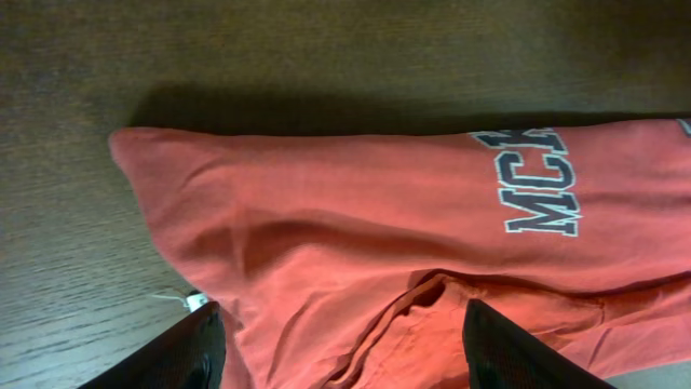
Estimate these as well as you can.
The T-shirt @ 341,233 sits 6.5 centimeters from the gripper's fingertips.
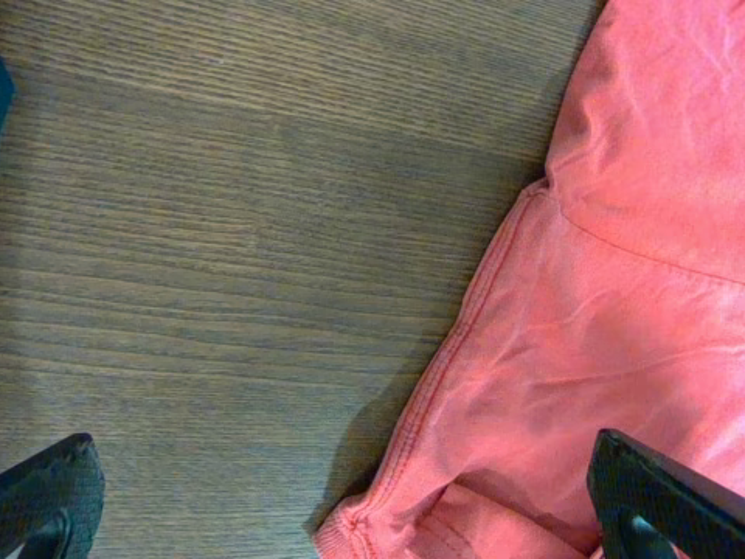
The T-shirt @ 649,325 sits 21.2 centimeters from the gripper's fingertips.
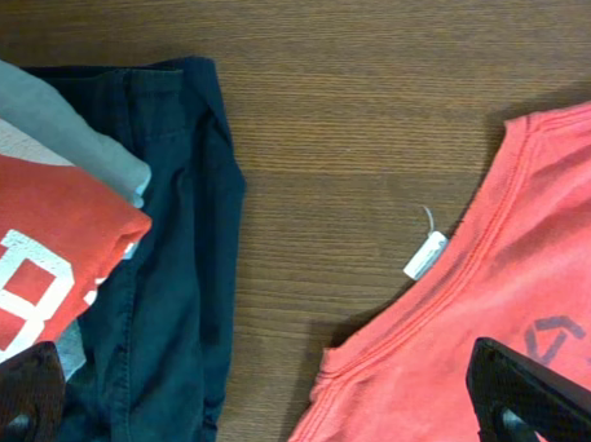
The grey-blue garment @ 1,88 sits 20.1 centimeters from the gripper's fingertips.
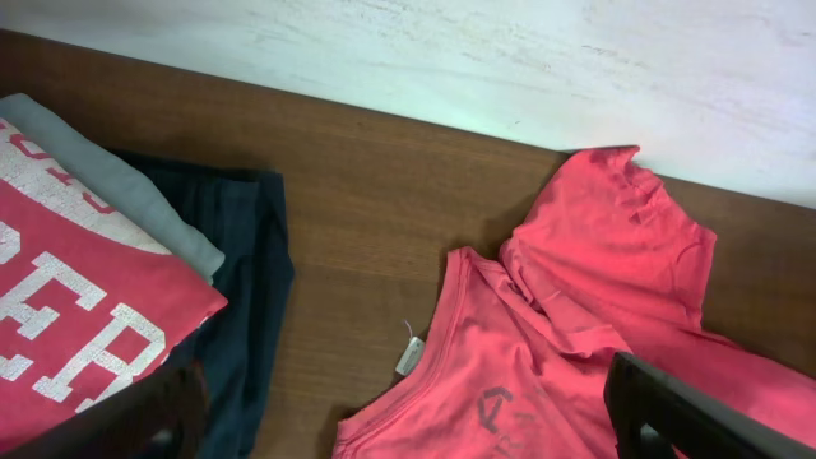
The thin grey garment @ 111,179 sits 24.2 centimeters from the gripper's fingertips.
